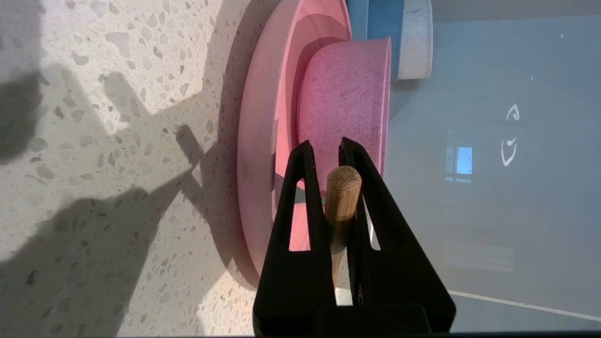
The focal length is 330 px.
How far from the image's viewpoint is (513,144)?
428 millimetres

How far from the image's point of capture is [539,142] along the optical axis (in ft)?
1.379

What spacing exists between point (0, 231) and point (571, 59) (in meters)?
0.599

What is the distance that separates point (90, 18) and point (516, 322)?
45.7 cm

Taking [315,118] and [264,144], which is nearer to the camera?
[264,144]

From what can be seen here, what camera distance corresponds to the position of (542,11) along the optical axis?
475 millimetres

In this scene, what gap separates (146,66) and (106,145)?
2.5 cm

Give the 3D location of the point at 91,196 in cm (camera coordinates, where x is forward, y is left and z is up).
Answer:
(7.5, 4.9, -0.7)

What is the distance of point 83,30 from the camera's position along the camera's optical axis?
0.234 ft

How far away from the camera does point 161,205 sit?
0.098 metres

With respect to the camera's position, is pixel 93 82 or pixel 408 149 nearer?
pixel 93 82

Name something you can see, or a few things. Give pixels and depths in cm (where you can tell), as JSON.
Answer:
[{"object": "chopstick", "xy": [342, 195]}, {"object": "pink plate", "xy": [257, 150], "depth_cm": 12.3}]

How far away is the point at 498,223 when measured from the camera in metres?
0.399

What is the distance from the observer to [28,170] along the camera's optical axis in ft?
0.204

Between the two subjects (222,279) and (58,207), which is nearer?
(58,207)

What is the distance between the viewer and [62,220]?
0.227 ft

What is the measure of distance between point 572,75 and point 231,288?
1.722 feet

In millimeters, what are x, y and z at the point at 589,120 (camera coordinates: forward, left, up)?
(414, -365, 61)
